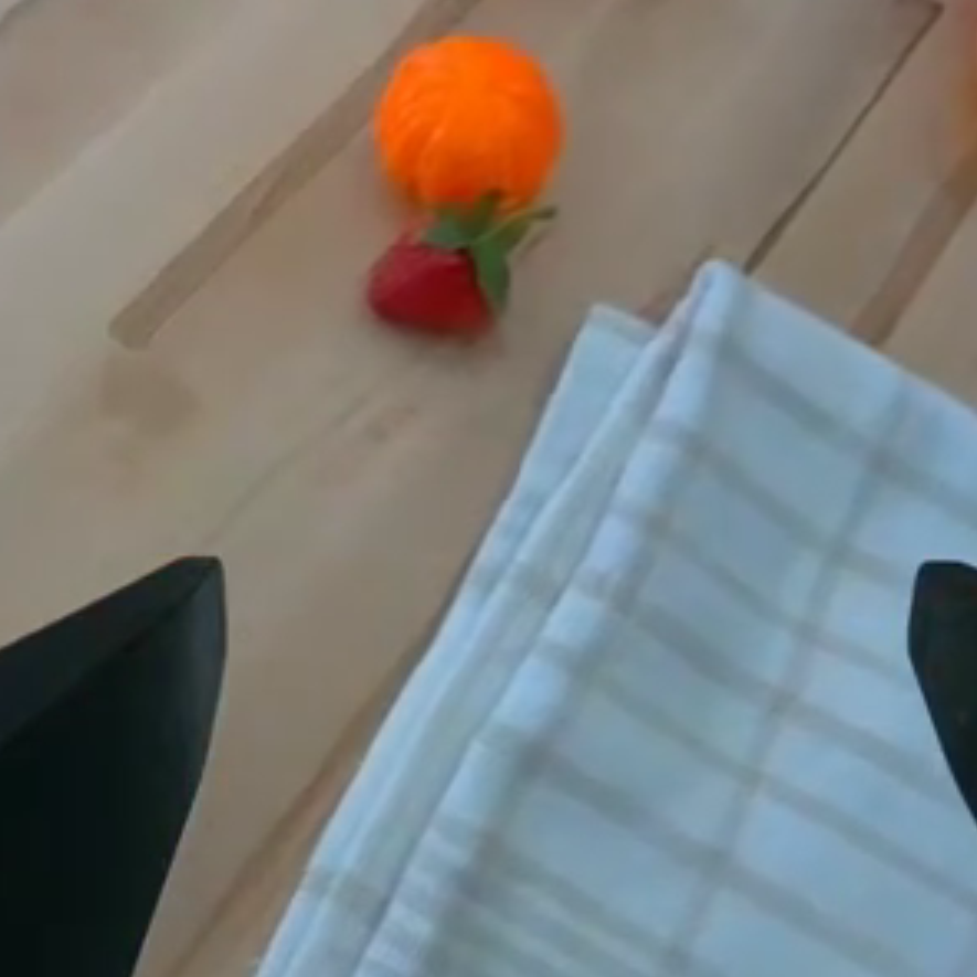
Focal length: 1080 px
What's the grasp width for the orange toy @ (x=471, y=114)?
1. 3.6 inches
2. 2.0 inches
2

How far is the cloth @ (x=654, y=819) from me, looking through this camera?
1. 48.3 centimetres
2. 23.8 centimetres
2

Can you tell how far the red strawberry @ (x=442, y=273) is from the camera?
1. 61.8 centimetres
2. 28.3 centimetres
2

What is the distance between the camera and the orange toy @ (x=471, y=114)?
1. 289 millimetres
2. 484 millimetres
1

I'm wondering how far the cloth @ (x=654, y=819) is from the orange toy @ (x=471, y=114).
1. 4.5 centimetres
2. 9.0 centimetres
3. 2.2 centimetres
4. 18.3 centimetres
4

